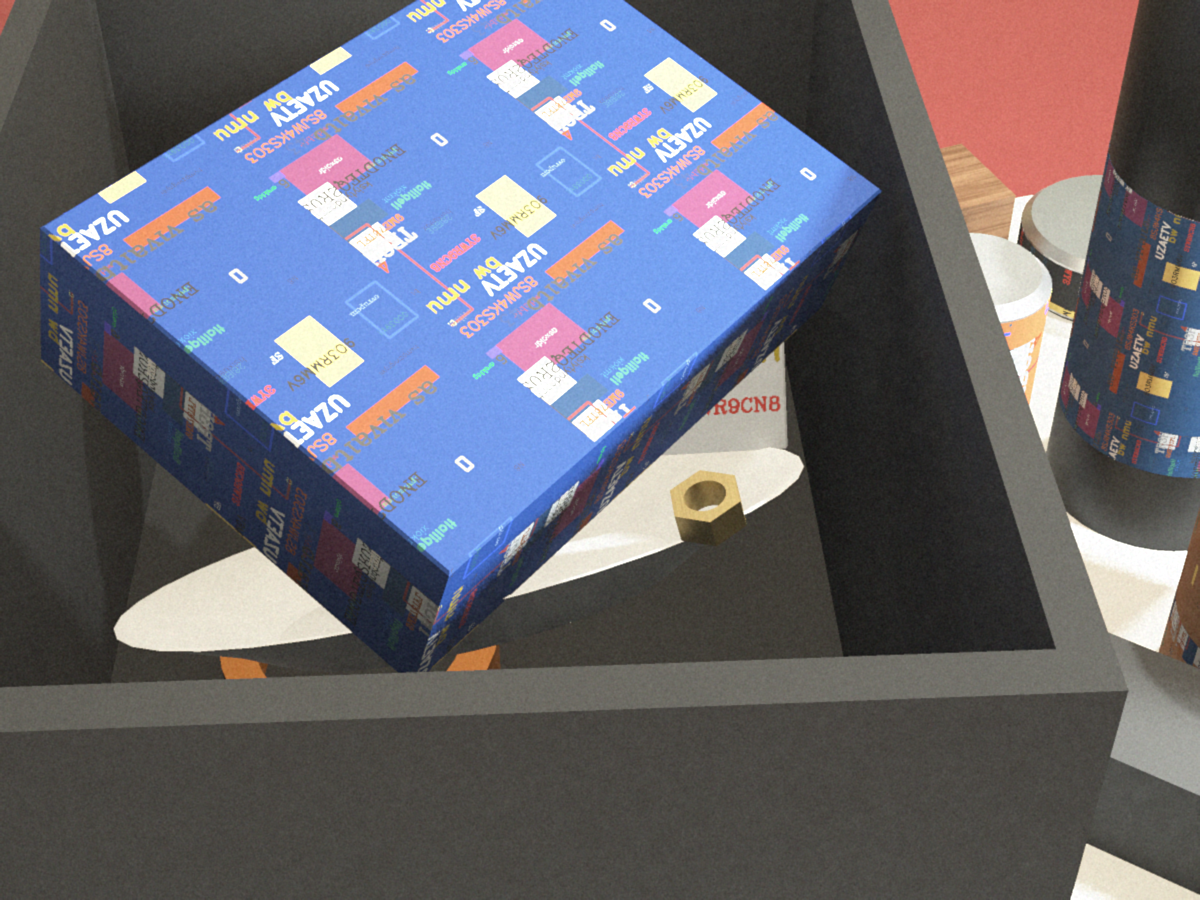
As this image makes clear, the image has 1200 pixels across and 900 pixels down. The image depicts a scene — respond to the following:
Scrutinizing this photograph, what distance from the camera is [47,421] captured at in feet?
2.00

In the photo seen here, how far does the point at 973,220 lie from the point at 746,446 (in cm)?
25.0

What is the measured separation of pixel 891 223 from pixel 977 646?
6.11 inches

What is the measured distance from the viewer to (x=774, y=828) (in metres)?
0.42

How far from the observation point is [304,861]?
41.7cm

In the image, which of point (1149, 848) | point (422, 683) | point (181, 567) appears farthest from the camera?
point (181, 567)

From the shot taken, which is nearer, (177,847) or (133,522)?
(177,847)

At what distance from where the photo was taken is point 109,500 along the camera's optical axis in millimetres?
691

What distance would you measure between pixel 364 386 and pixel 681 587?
27.9 centimetres

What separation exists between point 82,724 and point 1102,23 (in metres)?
2.64

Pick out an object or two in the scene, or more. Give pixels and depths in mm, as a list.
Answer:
- nut (705, 495): 530 mm

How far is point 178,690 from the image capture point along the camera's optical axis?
1.286 feet

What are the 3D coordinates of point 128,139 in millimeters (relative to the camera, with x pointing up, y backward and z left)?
(124, -734, 189)

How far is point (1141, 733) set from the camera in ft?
1.99

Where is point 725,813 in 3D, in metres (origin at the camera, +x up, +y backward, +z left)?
(-0.082, -0.412, -0.028)

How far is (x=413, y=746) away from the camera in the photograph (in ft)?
1.29

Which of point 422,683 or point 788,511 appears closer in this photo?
point 422,683

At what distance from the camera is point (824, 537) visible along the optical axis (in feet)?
2.39
